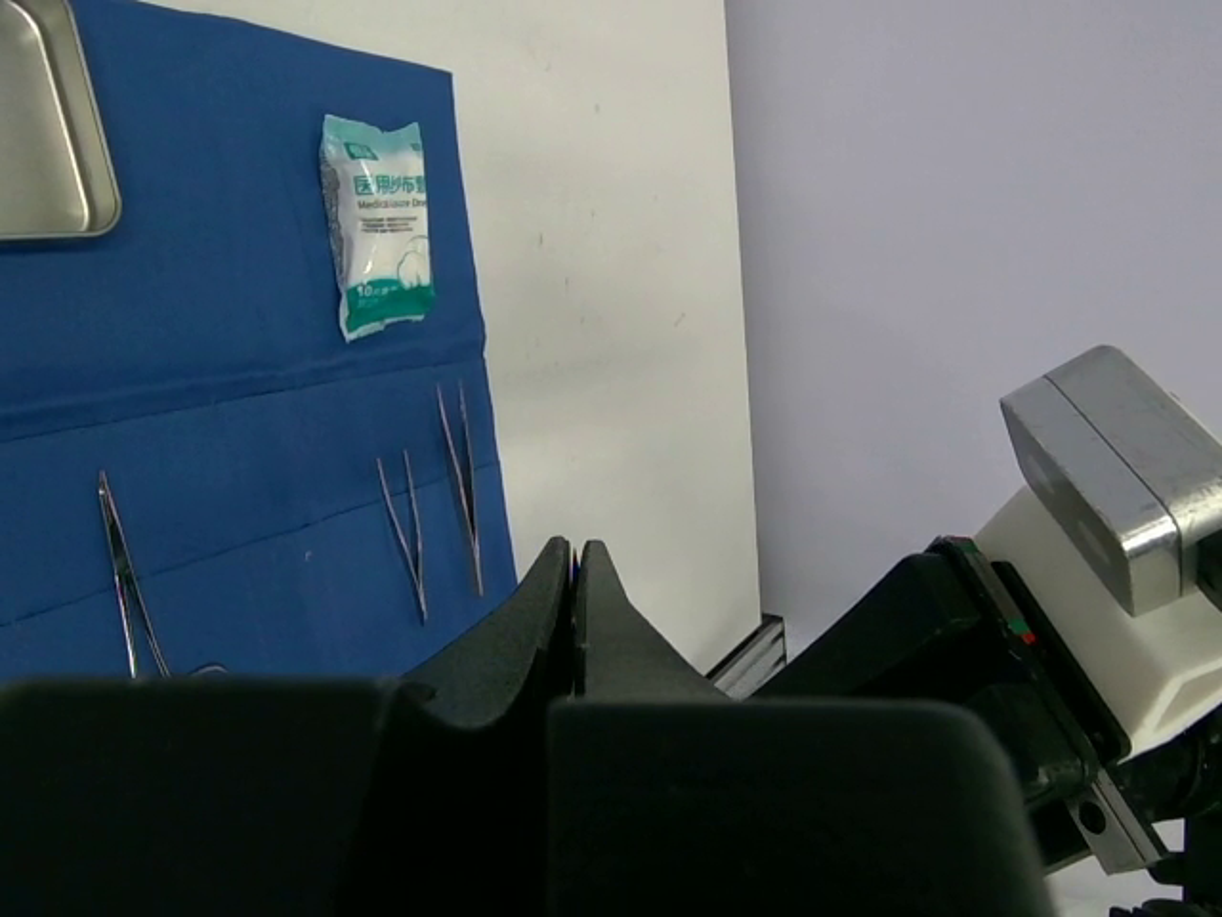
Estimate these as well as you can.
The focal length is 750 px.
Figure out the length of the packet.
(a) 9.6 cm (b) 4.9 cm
a
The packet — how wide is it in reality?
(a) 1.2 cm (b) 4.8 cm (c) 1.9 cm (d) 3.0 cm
b
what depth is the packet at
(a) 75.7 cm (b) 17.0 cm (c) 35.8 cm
c
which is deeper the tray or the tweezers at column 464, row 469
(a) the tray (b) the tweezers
b
